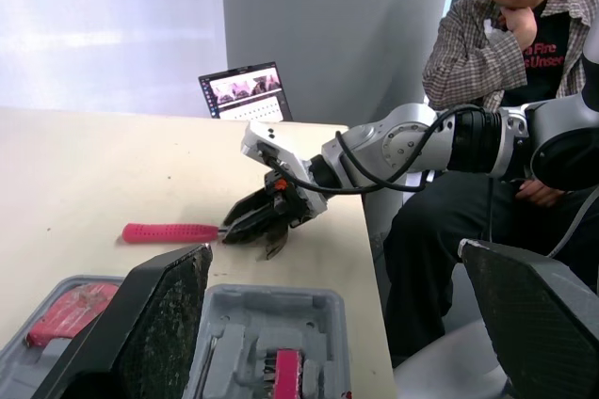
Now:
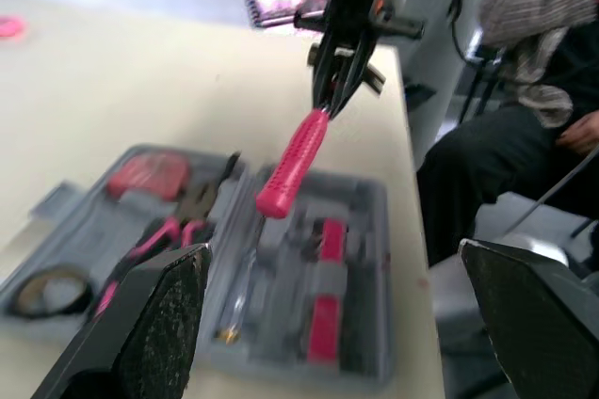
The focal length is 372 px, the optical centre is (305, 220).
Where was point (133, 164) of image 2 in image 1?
[63, 303]
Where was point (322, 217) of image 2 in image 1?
[274, 349]
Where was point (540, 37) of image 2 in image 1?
[483, 99]
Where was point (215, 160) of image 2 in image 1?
hidden
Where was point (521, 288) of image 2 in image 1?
on the gripper
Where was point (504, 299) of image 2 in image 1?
on the gripper
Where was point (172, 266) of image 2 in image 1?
on the gripper
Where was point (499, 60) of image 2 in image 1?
hidden
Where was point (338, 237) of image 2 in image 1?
[293, 374]
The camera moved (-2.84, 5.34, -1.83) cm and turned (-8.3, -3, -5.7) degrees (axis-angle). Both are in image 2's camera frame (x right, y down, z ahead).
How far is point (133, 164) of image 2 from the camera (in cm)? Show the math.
In image 1: (63, 303)
Lens distortion: small
With the camera's turn undone = (63, 303) rotated by (8.3, 3, 5.7) degrees = (89, 224)
Disparity in y = 224 − 164 = 60 px
Pixels from centre = 224 − 220 = 4 px
Depth = (focal length × move down − pixels from centre × move ahead) / disparity = (372 × 5.34 − 4 × (-1.83)) / 60 = (1986.48 − (-7.32)) / 60 = 1993.8 / 60 = 33.2 cm
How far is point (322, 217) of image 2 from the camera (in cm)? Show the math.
In image 1: (274, 349)
Lens distortion: small
With the camera's turn undone = (274, 349) rotated by (8.3, 3, 5.7) degrees = (285, 288)
Disparity in y = 288 − 217 = 71 px
Pixels from centre = 288 − 220 = 68 px
Depth = (focal length × move down − pixels from centre × move ahead) / disparity = (372 × 5.34 − 68 × (-1.83)) / 71 = (1986.48 − (-124.44)) / 71 = 2110.92 / 71 = 29.7 cm
